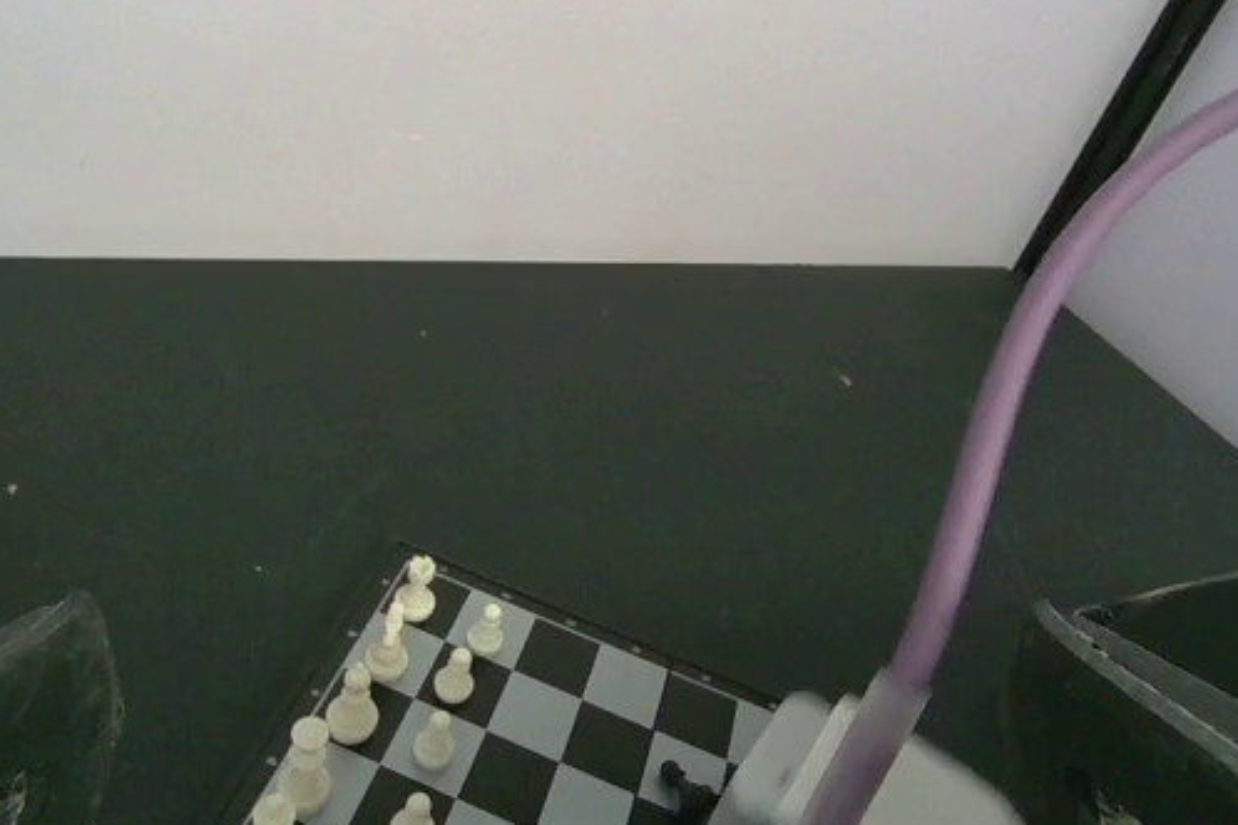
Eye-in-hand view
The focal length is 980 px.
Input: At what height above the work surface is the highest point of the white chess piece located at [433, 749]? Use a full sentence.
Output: Measured up from the work surface, the highest point of the white chess piece located at [433, 749] is at 36 mm.
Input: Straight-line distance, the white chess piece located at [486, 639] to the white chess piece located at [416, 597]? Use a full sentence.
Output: The 3D distance between the white chess piece located at [486, 639] and the white chess piece located at [416, 597] comes to 36 mm.
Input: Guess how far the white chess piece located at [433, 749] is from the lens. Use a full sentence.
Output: The white chess piece located at [433, 749] is at a depth of 368 mm.
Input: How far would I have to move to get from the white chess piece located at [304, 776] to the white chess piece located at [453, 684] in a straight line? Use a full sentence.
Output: Going straight from the white chess piece located at [304, 776] to the white chess piece located at [453, 684] covers 72 mm.
